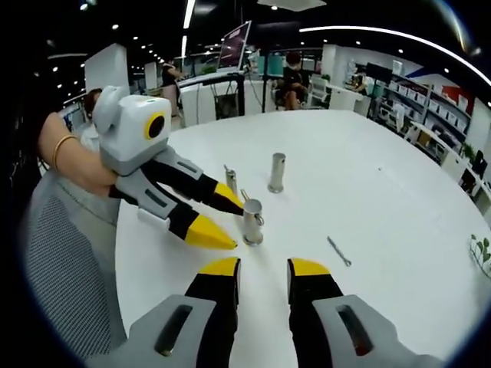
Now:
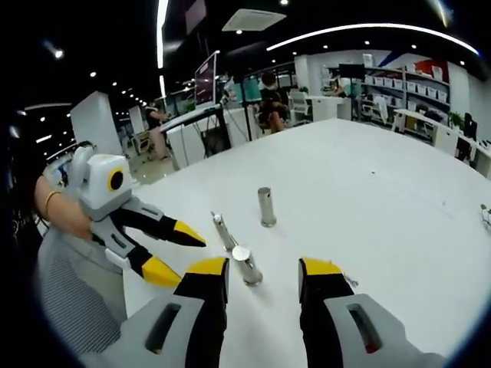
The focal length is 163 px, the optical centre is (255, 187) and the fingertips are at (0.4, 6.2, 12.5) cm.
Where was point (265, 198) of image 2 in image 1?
[279, 163]
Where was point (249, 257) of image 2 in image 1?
[259, 212]
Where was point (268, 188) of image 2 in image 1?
[283, 155]
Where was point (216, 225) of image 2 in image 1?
[229, 178]
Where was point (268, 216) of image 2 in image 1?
[276, 182]
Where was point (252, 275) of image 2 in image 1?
[253, 234]
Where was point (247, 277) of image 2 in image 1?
[248, 234]
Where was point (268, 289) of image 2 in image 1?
[267, 252]
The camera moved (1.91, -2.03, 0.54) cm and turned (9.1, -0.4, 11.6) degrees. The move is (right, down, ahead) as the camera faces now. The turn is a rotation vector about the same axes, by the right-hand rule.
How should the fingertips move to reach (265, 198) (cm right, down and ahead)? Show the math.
In image 1: (279, 163)
Lens distortion: small
With the camera's turn undone = (279, 163) rotated by (-9.1, 0.4, -11.6) degrees = (277, 184)
Shift in y = 184 - 198 = -14 px
Pixels from centre = 184 - 187 = -3 px
Depth = (focal length × move down - pixels from centre × move ahead) / shift = (163 × (-2.03) - (-3) × 0.54) / (-14) = (-330.89 - (-1.62)) / (-14) = -329.27 / (-14) = 23.5 cm
Right of the camera = (x - centre x) × depth / focal length = (265 - 255) × 23.5 / 163 = 1.4 cm
Down from the camera = (y - centre y) × depth / focal length = (198 - 187) × 23.5 / 163 = 1.6 cm
Offset = (right, down, depth) - fingertips = (1.4, 1.6, 23.5) - (0.4, 6.2, 12.5) = (1.0, -4.6, 11.0) cm
Between the fingers? no
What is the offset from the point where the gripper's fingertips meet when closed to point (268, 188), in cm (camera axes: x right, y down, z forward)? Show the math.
In image 1: (283, 155)
Lens distortion: too large to triangulate
Depth by eye ≈ 23.7 cm
Right of the camera ≈ 1.8 cm
Down from the camera ≈ 0.3 cm
Offset = (right, down, depth) - fingertips = (1.8, 0.3, 23.7) - (0.4, 6.2, 12.5) = (1.4, -5.9, 11.2) cm
Between the fingers? no
